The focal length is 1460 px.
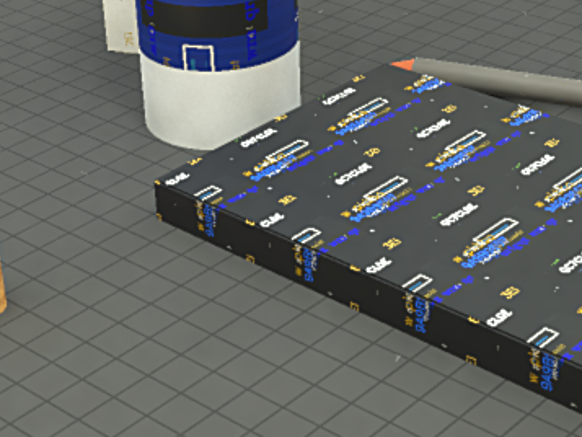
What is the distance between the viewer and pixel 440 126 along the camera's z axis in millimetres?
651

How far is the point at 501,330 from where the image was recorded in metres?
0.51

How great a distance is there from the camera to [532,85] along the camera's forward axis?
27.84 inches

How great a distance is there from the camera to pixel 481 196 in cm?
59.5

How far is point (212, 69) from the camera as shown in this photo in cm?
66.0

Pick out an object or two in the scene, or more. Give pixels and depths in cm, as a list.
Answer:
- book [491, 233]: 56.9 cm
- marker [551, 88]: 70.3 cm

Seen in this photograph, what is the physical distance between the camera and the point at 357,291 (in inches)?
21.81

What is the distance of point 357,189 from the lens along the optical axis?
60.3 centimetres

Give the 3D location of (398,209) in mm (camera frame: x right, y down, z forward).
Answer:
(43, -4, 587)

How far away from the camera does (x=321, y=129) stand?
0.65 metres
